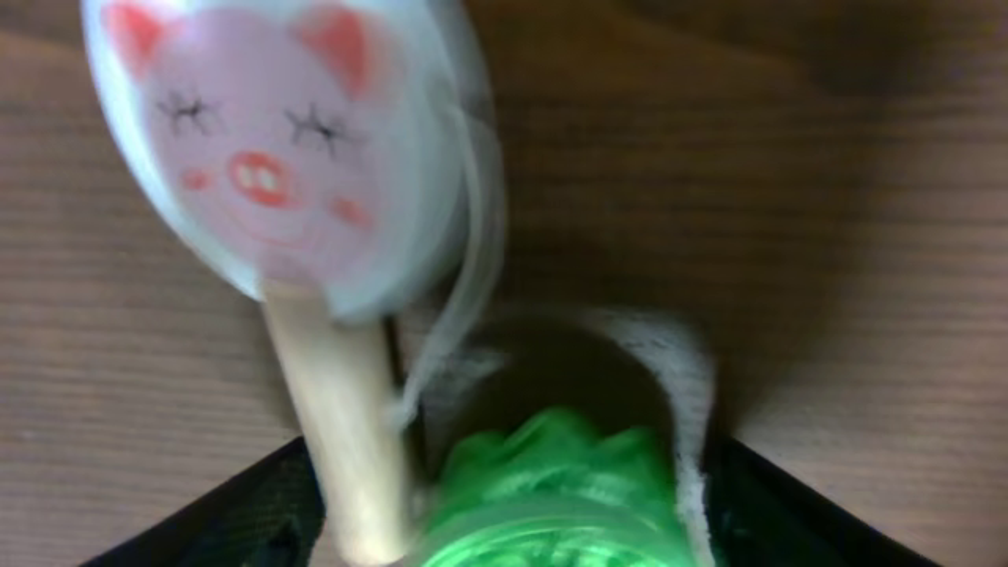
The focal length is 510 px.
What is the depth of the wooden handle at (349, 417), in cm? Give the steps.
Actual size ≈ 1.6 cm
Edges: (305, 431), (389, 405)
Size in the image = √((389 − 305)² + (431 − 405)²) = 88 px
Depth = focal length × actual size / size in the image = 510 × 1.6 / 88 = 9.3 cm
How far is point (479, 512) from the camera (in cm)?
7.4
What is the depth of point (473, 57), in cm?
6.9
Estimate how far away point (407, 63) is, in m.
0.066
